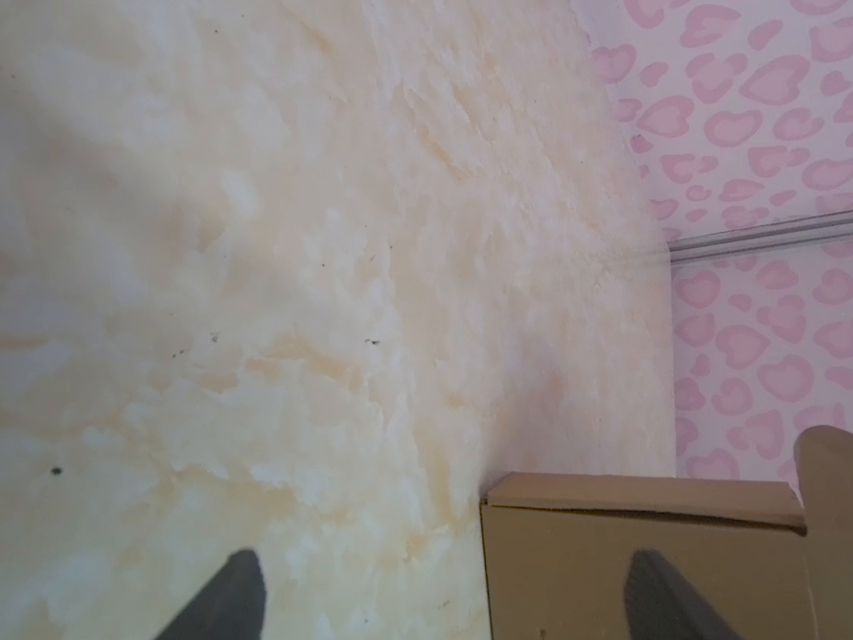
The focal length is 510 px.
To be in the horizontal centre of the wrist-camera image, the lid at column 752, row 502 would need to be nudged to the left.
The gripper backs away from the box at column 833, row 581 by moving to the left.
